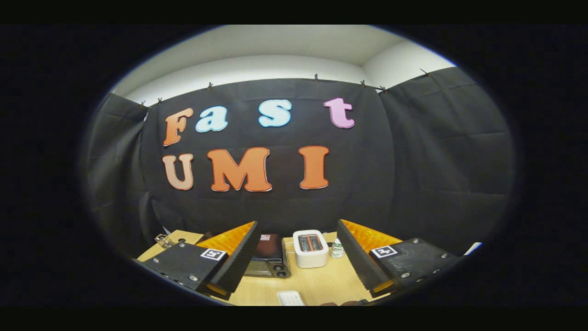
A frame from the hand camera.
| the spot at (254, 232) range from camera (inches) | 5.1 |
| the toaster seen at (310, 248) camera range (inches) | 20.0 |
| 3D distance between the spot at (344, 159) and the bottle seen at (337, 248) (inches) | 22.0 |
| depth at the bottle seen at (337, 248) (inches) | 21.5 |
